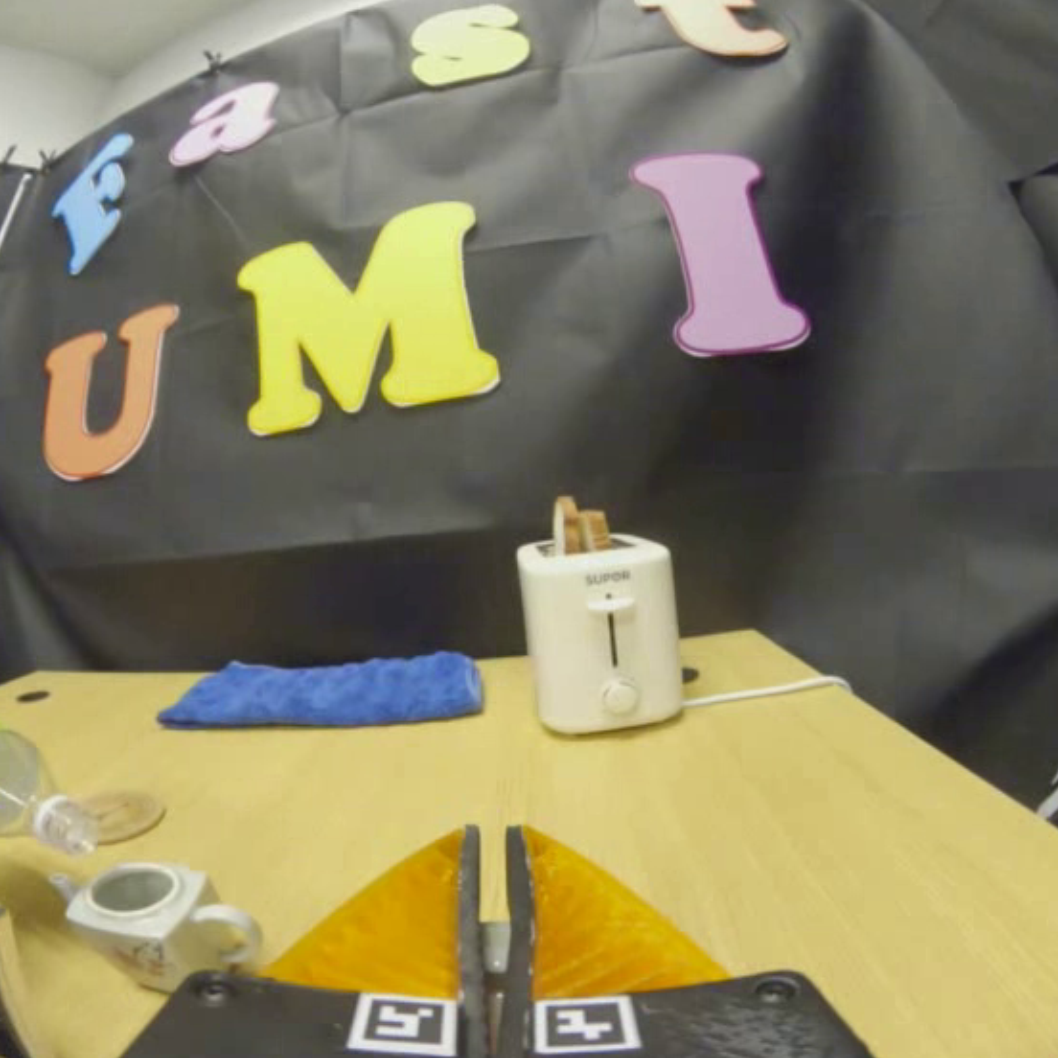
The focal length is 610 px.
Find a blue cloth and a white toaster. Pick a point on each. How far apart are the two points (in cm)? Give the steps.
Blue cloth: at (390, 689), depth ≈ 61.3 cm
White toaster: at (595, 593), depth ≈ 46.7 cm
Offset in the image plane ≈ 22.4 cm
Depth offset = 61.3 - 46.7 = 14.6 cm
Straight-line distance = √(offset in the image plane² + depth offset²) = √(22.4² + 14.6²) = 26.7 cm
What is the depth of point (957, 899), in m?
0.18
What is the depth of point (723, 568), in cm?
68.6
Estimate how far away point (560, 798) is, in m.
0.38
